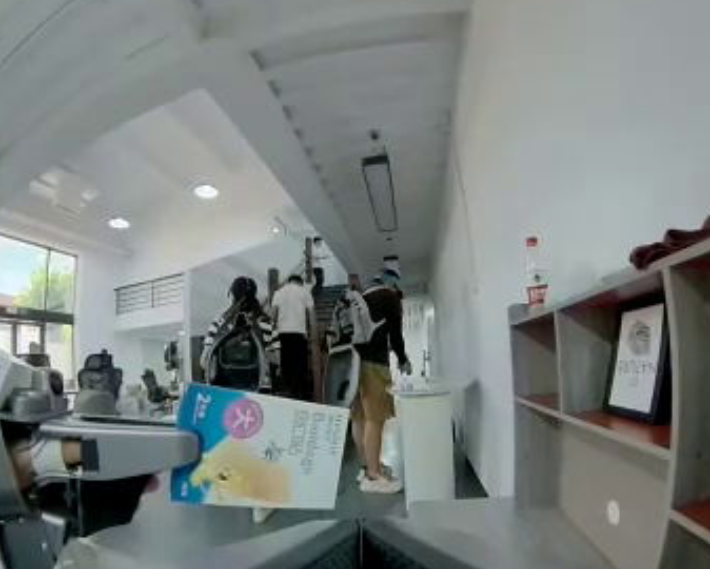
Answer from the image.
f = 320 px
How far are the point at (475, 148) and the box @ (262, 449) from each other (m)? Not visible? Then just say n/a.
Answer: 1.892 m.
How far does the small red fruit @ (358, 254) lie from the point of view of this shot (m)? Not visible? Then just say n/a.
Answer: n/a
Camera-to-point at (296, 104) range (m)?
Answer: 2.178 m.
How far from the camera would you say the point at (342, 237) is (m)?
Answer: 4.190 m.
